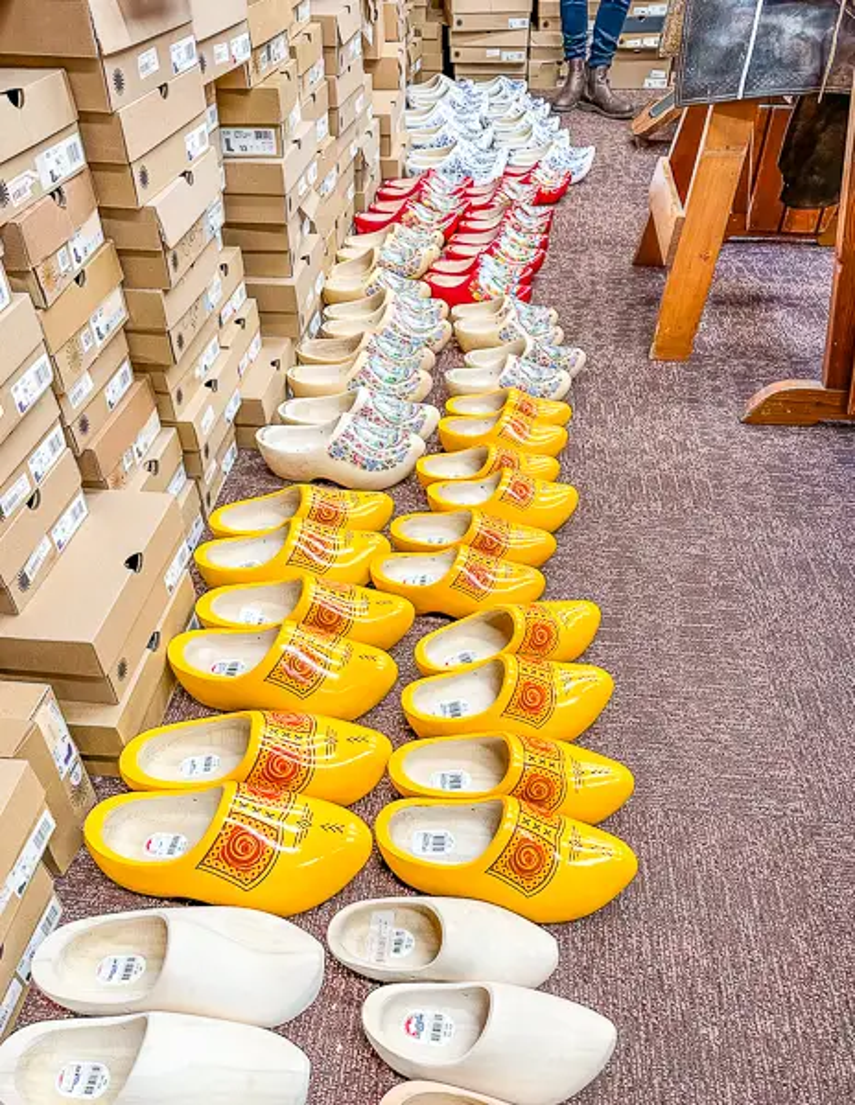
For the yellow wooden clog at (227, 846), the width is 0.4 feet.
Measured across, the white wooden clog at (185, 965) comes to 0.3 feet.
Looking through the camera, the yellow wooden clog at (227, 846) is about 4.8 feet away.
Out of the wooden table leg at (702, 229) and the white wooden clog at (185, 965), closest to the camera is the white wooden clog.
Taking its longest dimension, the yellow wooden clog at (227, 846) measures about 1.0 feet.
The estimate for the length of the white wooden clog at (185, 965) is 1.0 feet.
